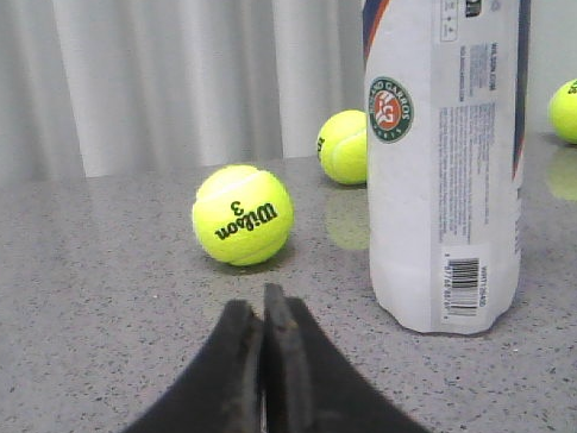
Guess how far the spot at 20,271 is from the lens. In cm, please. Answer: 42.2 centimeters.
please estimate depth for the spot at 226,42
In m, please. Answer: 0.636 meters.
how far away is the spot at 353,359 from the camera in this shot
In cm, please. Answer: 28.8 centimeters.
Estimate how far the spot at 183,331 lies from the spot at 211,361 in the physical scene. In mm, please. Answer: 240 millimeters.
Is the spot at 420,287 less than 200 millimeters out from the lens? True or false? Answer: False.
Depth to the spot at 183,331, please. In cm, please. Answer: 32.5 centimeters.
